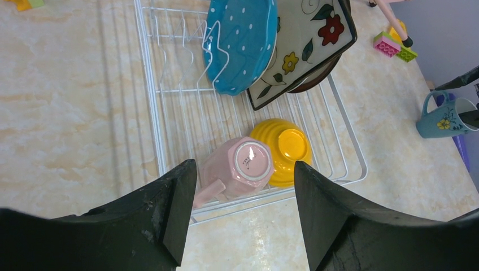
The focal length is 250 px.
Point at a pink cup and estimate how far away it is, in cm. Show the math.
Location: (239, 166)
Edge pixels: (223, 143), (236, 196)
Apparent size = sqrt((236 - 223)**2 + (196 - 143)**2) = 55 px
Real size ~ 6.8 cm
Depth = focal length * real size / apparent size = 250 * 6.8 / 55 = 30.9 cm
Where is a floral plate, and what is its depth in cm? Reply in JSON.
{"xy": [308, 46], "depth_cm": 35.5}
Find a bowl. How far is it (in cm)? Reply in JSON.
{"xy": [283, 149], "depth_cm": 38.8}
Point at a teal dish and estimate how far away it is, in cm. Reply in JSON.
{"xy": [239, 42], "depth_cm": 38.9}
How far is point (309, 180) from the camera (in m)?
0.11
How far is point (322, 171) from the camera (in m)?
0.49
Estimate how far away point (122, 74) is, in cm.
41.2
